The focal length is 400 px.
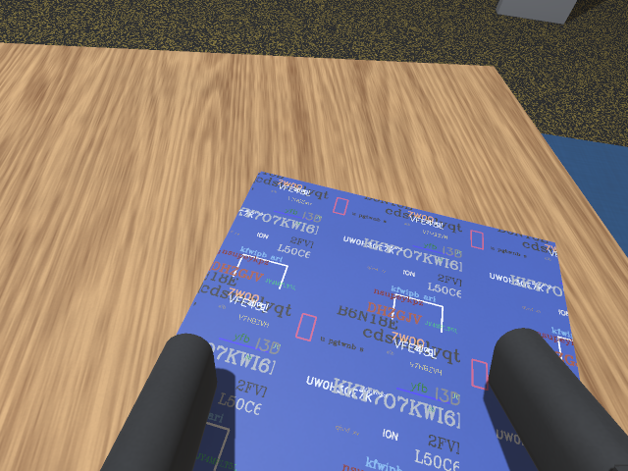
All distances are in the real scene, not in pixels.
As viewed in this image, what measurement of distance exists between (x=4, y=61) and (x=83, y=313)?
18.9cm

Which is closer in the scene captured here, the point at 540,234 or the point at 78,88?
the point at 540,234

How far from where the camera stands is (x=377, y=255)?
138 millimetres

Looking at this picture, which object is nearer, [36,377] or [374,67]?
[36,377]

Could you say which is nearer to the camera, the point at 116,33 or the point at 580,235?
the point at 580,235

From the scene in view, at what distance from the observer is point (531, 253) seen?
146 millimetres

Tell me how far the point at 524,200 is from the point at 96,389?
0.20 metres

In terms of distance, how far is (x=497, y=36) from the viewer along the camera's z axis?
183.3cm

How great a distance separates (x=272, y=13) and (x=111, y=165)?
1.84m

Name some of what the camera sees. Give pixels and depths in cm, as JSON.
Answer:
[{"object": "book", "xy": [366, 335], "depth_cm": 11.9}]

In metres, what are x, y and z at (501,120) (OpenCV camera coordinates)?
(0.116, -0.071, 0.247)

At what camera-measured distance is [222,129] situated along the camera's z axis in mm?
216

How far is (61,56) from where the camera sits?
245mm

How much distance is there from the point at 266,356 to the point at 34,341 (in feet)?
0.28

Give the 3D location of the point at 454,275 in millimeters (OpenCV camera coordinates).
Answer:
(48, 14, 136)

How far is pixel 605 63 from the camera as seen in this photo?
1766 mm

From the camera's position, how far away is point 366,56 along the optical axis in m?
1.60

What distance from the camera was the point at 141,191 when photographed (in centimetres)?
18.2
